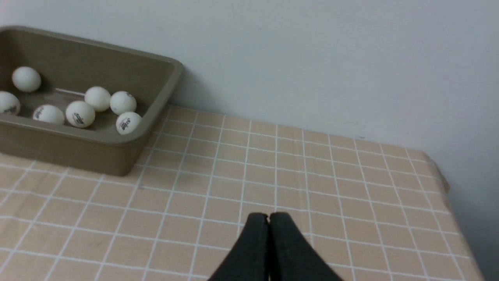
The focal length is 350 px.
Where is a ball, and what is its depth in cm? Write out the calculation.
Pixel: (26, 79)
Edge pixels: (22, 90), (30, 67)
Size in pixels = sqrt((30 - 22)^2 + (90 - 67)^2) = 24 px
Physical size: about 4.0 cm
Depth = focal length * physical size / size in pixels = 350 * 4.0 / 24 = 58.3 cm
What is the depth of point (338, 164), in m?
0.58
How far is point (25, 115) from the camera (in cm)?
54.9
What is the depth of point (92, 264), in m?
0.39
